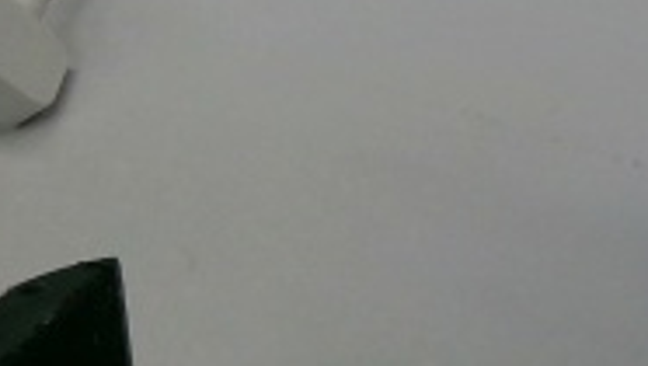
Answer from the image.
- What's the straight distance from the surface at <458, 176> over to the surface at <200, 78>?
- Somewhere around 10.2 centimeters.
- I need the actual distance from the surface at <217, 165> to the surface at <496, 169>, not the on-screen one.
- Best guess: 8.1 centimeters.
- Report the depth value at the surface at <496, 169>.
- The camera is 19.9 centimeters from the surface at <496, 169>.
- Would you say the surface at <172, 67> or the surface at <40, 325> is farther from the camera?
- I'd go with the surface at <172, 67>.
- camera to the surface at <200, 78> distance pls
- It's 26.0 centimeters away.
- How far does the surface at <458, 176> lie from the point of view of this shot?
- About 20.0 centimeters.
